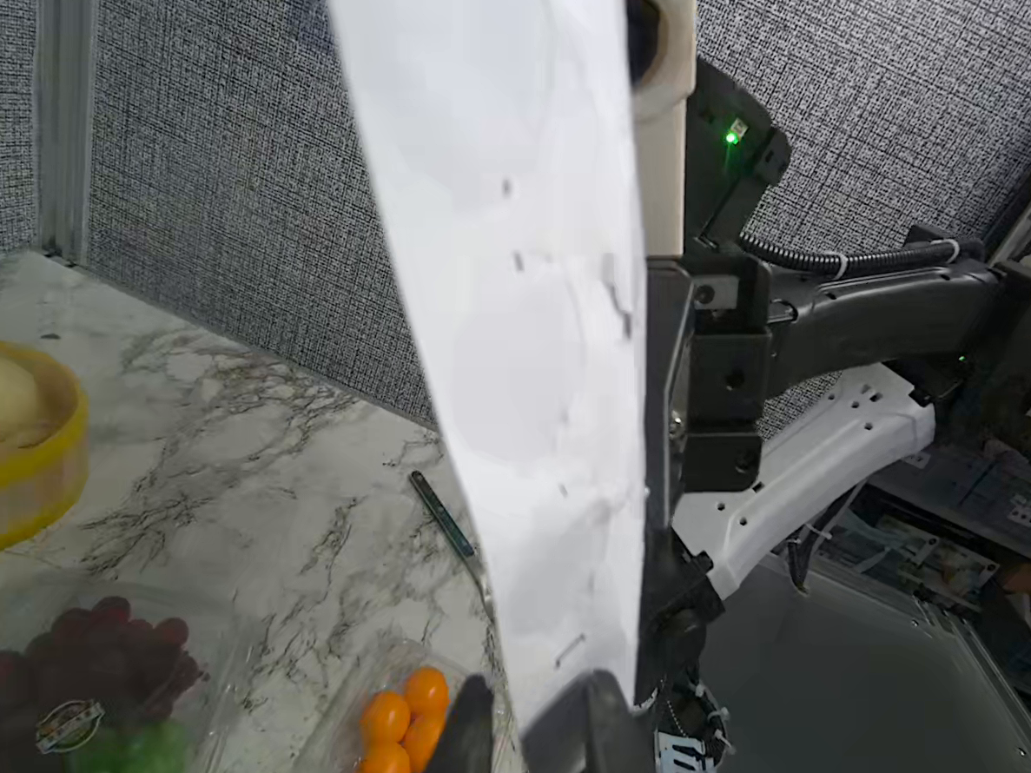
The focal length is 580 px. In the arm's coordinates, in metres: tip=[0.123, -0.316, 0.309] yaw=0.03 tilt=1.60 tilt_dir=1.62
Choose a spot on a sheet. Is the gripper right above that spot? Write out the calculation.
Sheet: pixel (487, 201)
Where the gripper would land: below the picture
Offset right in the picture ≈ -0.031 m
Offset up in the picture ≈ -0.010 m, ignoring height (the point only appears above the landing spot because of the viewpoint)
Picture right, in the arm's axes = (cos(yaw), sin(yaw)) = (cos(0.03), sin(0.03)) = (1.000, 0.030)
Picture up, in the arm's axes = (-sin(yaw), cos(yaw)) = (-0.030, 1.000)
Move = offset right · picture right + offset up · picture up = -0.031 · (1.000, 0.030) + (-0.010) · (-0.030, 1.000) = (-0.031, -0.011) m
Target = tip + move = (0.123, -0.316) + (-0.031, -0.011) = (0.092, -0.327) m
Length of the move = √((-0.031)² + (-0.011)²) = 0.033 m
Lined up (within 0.02 m)? 0.033 ≥ 0.02, so no
